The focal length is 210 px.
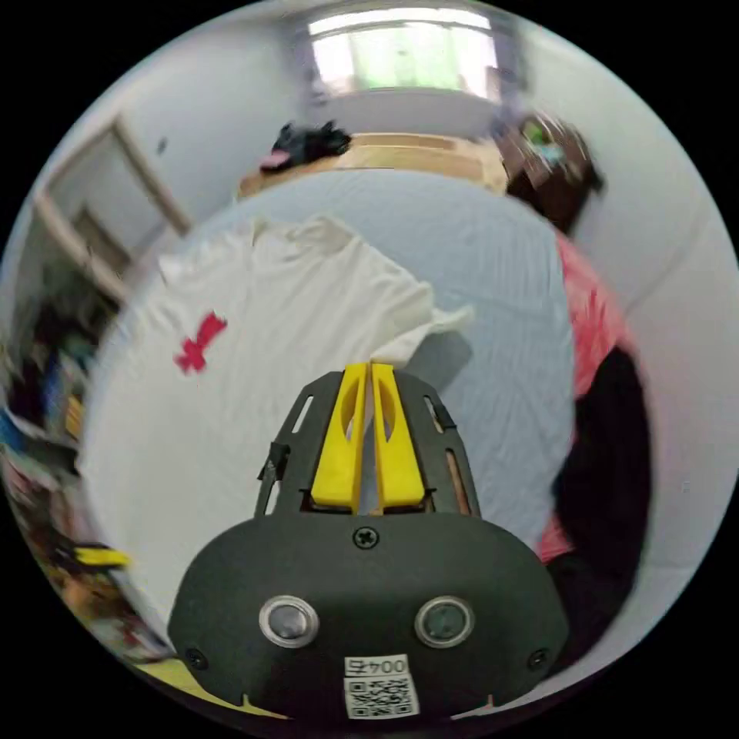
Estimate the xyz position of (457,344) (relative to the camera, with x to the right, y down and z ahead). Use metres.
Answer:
(0.100, -0.035, 0.232)

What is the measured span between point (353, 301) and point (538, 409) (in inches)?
10.17

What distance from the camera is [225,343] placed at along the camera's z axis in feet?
0.838

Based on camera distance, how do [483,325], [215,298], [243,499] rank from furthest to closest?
[215,298]
[483,325]
[243,499]

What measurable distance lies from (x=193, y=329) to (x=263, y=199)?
1.478ft

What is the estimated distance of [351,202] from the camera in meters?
0.365

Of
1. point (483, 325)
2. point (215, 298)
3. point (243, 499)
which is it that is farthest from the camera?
point (215, 298)

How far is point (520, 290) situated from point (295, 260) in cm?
34.6

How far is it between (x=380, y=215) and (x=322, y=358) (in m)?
0.306

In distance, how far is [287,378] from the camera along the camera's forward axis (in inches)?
9.07

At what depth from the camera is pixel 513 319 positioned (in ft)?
0.783

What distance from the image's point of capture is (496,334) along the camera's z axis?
0.767ft

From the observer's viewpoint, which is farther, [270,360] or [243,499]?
[270,360]

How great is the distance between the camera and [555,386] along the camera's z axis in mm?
205

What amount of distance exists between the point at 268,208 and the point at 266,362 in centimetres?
45.9

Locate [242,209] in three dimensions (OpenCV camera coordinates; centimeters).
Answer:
(-36.7, -47.1, 43.5)

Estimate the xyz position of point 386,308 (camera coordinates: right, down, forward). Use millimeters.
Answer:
(19, -78, 243)

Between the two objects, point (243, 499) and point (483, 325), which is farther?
point (483, 325)

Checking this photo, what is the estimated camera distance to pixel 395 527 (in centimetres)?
4.7

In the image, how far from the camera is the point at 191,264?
351 millimetres

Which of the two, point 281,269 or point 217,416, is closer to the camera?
point 217,416

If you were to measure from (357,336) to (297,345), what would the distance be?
0.073 metres

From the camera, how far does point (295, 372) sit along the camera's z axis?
23.2 centimetres
